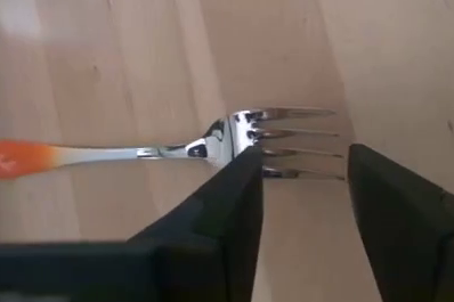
the orange plastic handle at (x=16, y=158) ahead of fingertips along the gripper's axis (centimetres):
7
lateral move to align with the orange plastic handle at (x=16, y=158) (centimetres):
left: 14
